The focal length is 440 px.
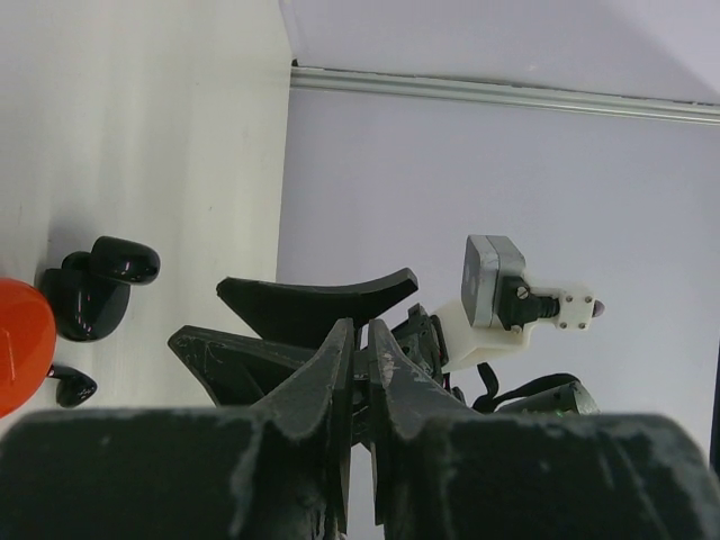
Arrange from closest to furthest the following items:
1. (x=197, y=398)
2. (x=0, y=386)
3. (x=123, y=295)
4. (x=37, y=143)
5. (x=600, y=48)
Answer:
1. (x=0, y=386)
2. (x=37, y=143)
3. (x=123, y=295)
4. (x=197, y=398)
5. (x=600, y=48)

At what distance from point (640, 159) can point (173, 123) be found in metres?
0.899

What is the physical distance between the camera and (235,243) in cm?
50.4

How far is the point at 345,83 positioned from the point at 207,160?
53.6 cm

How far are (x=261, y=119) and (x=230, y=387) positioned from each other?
1.534 feet

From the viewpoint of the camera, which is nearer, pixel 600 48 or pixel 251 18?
pixel 251 18

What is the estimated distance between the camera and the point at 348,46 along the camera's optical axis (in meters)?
0.764

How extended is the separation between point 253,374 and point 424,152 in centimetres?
73.3

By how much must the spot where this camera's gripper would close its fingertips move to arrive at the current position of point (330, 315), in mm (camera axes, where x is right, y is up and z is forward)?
(-21, -10, 127)

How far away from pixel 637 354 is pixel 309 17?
2.883ft

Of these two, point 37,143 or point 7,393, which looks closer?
point 7,393

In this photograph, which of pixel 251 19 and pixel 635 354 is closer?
pixel 251 19

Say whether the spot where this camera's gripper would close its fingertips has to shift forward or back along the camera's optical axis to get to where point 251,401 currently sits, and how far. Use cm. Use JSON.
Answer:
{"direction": "forward", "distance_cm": 6.2}

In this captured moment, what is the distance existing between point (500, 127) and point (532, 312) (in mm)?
742

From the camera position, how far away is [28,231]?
17.9cm

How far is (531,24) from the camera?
0.655 m

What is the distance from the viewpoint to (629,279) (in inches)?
34.67

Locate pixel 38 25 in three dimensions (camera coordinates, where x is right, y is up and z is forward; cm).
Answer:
(-13.3, 9.9, 17.6)

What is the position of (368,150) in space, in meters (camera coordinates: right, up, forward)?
(0.003, 0.233, 0.862)

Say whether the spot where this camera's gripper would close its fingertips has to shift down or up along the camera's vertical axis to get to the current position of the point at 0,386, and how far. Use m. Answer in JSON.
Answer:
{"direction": "down", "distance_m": 0.020}

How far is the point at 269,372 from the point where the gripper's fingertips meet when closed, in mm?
76

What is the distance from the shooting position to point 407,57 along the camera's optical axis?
78.4cm

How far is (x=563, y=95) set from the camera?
854 millimetres

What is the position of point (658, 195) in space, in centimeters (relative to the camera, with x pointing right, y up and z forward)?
(59.0, 14.9, 88.0)

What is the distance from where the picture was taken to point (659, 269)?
0.882m

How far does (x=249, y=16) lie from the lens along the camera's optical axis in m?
0.488

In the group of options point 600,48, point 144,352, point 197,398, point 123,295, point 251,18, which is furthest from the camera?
point 600,48
